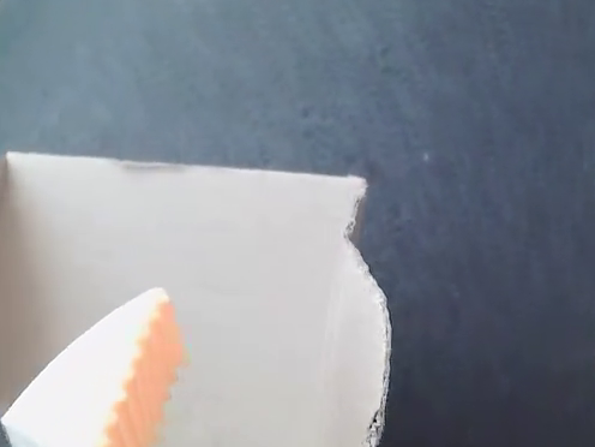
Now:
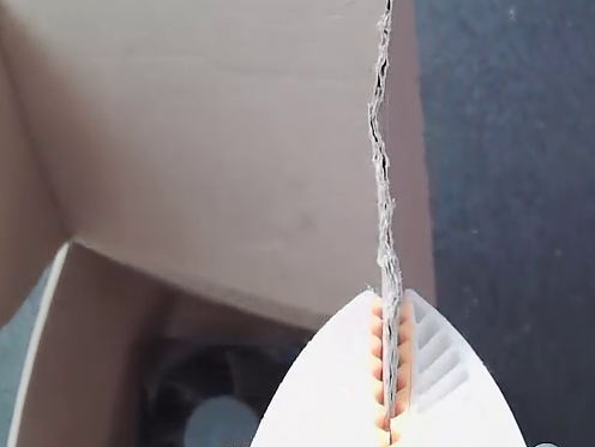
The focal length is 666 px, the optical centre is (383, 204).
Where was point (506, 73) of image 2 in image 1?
[419, 231]
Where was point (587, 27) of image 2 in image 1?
[510, 168]
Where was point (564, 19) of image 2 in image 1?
[485, 160]
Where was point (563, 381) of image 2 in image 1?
out of view
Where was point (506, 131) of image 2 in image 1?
[417, 300]
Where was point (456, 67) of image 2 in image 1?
[365, 224]
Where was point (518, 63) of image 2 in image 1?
[432, 217]
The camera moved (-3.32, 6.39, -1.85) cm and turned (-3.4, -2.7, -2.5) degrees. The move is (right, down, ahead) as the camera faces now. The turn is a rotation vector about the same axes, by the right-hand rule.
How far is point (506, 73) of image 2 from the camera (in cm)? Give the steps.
Same point in image 1: (419, 231)
Lens distortion: small
With the camera's turn undone = (419, 231) rotated by (3.4, 2.7, 2.5) degrees = (450, 194)
Shift in y = 194 − 73 = 121 px
Pixels from centre = 194 − 204 = -10 px
Depth = (focal length × move down − pixels from centre × move ahead) / shift = (666 × 6.39 − (-10) × (-1.85)) / 121 = (4255.74 − 18.5) / 121 = 4237.24 / 121 = 35.0 cm
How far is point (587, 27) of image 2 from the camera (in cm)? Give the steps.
Same point in image 1: (510, 168)
Lens distortion: too large to triangulate
Depth by eye ≈ 33.9 cm
